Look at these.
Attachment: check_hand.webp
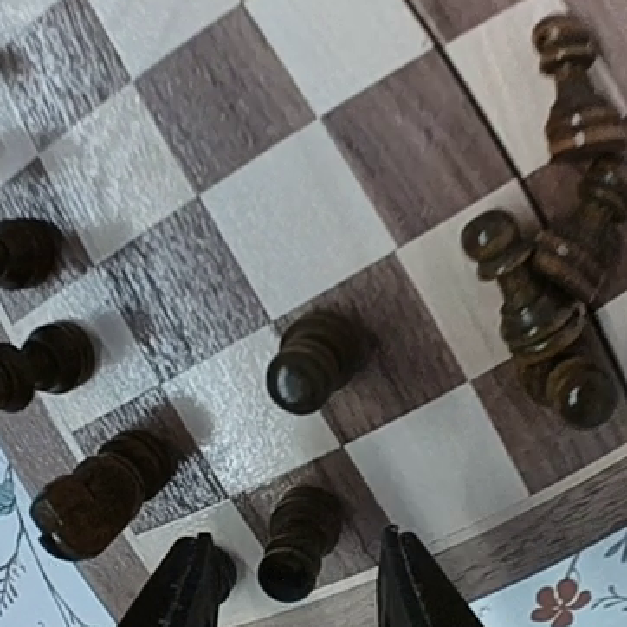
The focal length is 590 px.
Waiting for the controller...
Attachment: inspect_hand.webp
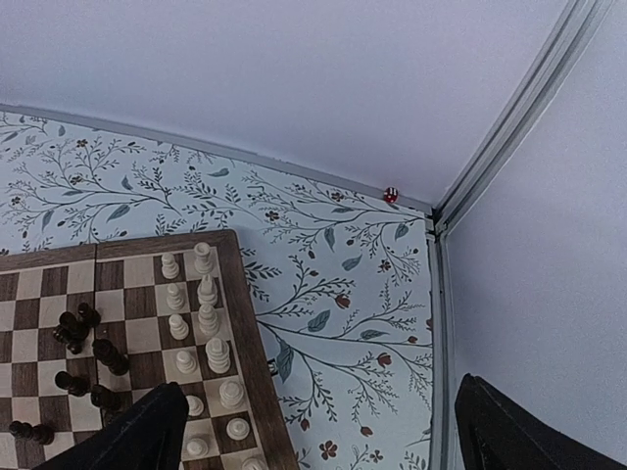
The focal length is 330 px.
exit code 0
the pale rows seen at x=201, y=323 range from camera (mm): 258
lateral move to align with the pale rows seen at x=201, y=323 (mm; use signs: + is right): -94
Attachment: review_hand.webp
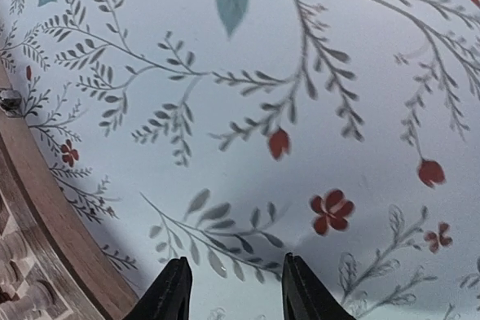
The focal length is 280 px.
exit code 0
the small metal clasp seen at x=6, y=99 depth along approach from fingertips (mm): 64
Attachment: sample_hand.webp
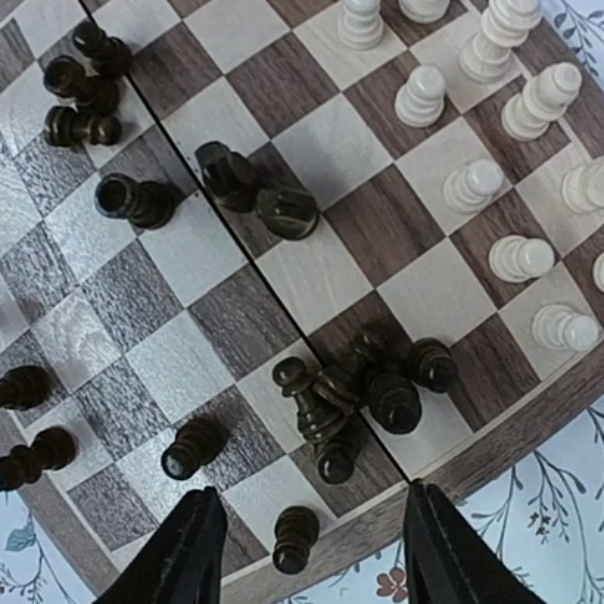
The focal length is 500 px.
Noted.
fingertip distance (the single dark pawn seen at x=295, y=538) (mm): 68
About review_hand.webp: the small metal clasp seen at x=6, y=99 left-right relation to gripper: left
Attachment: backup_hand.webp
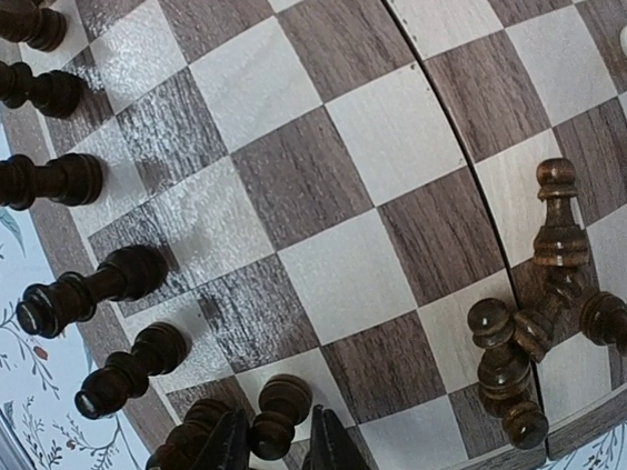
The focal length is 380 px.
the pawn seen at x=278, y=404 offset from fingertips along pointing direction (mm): 6
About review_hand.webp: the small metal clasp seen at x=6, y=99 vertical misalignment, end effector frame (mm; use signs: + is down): -47
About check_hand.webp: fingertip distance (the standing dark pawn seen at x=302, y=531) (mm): 16
